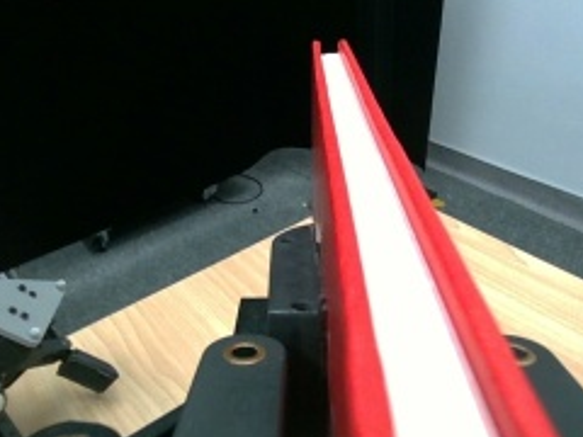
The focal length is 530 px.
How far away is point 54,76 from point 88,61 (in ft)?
0.284

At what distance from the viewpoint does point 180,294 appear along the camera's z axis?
1.672ft

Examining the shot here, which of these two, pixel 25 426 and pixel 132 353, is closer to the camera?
pixel 25 426

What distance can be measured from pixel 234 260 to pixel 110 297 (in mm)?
1026

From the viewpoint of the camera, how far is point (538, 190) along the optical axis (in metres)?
1.629

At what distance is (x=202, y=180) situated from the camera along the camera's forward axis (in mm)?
1657

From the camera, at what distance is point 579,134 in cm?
146.9

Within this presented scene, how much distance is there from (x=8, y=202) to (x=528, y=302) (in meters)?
1.233

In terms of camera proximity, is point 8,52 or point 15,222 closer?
point 8,52

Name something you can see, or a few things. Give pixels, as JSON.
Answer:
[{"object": "red book", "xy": [406, 321]}]

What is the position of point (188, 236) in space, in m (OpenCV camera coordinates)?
(-0.327, 0.059, 1.678)

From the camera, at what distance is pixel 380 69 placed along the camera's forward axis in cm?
152.7

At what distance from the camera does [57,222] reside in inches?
55.25

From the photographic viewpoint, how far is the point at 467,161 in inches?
71.52

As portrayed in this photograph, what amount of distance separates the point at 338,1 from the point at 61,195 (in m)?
0.963

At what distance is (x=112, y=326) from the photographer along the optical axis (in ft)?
1.578

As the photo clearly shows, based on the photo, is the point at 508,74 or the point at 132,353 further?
the point at 508,74

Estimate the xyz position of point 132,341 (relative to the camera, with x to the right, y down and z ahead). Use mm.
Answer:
(-140, 109, 463)
